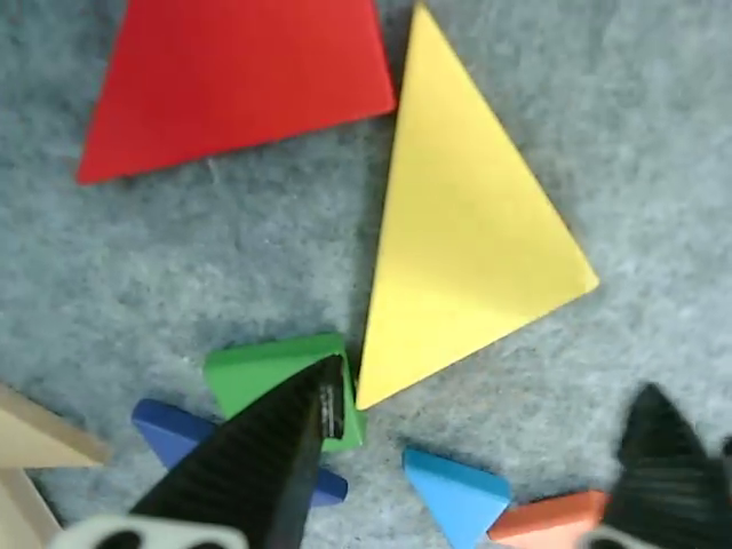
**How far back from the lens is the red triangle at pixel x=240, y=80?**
0.097 m or so.

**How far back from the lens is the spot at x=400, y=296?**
0.119 m or so.

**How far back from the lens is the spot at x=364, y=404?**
0.136 m or so.

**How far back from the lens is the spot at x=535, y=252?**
0.112 m or so.

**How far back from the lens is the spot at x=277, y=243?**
0.124 m or so.

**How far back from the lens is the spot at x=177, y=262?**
0.127 m or so.

